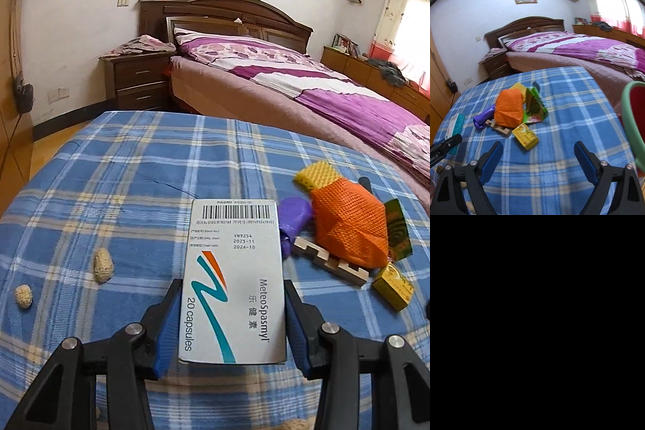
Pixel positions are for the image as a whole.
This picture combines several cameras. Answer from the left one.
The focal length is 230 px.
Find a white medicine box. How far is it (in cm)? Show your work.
Location: (234, 281)
Opposite edges: (182, 281), (283, 281)
Apparent span = 283 - 182 = 101 px
Actual span ≈ 4.8 cm
Distance from the camera = focal length · actual span / apparent span = 230 · 4.8 / 101 = 10.9 cm
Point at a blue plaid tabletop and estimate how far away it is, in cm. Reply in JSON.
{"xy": [126, 188], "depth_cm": 20.8}
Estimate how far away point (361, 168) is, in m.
0.33
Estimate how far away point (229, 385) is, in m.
0.12
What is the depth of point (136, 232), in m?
0.18
